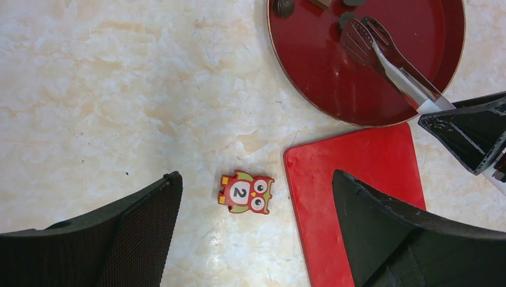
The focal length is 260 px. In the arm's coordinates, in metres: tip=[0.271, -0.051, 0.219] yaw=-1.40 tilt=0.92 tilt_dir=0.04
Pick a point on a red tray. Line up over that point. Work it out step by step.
Red tray: pixel (373, 152)
Going straight down, the gripper lands at: (230, 164)
Error right in the picture ≈ 0.207 m
Error up in the picture ≈ 0.017 m
Picture right, in the arm's axes = (cos(yaw), sin(yaw)) = (cos(-1.40), sin(-1.40)) = (0.170, -0.985)
Picture up, in the arm's axes = (-sin(yaw), cos(yaw)) = (0.985, 0.170)
Move = error right × picture right + error up × picture up = 0.207 × (0.170, -0.985) + 0.017 × (0.985, 0.170) = (0.052, -0.201) m
Target = tip + move = (0.271, -0.051) + (0.052, -0.201) = (0.323, -0.252) m
Length of the move = √(0.052² + (-0.201)²) = 0.208 m
Lined up to begin with (within 0.02 m)? 0.208 ≥ 0.02, so no
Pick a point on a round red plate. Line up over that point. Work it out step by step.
Round red plate: pixel (338, 84)
Going straight down, the gripper lands at: (230, 164)
Error right in the picture ≈ 0.152 m
Error up in the picture ≈ 0.115 m
Picture right, in the arm's axes = (cos(yaw), sin(yaw)) = (cos(-1.40), sin(-1.40)) = (0.170, -0.985)
Picture up, in the arm's axes = (-sin(yaw), cos(yaw)) = (0.985, 0.170)
Move = error right × picture right + error up × picture up = 0.152 × (0.170, -0.985) + 0.115 × (0.985, 0.170) = (0.139, -0.130) m
Target = tip + move = (0.271, -0.051) + (0.139, -0.130) = (0.410, -0.181) m
Length of the move = √(0.139² + (-0.130)²) = 0.190 m
Lined up to begin with (within 0.02 m)? 0.190 ≥ 0.02, so no
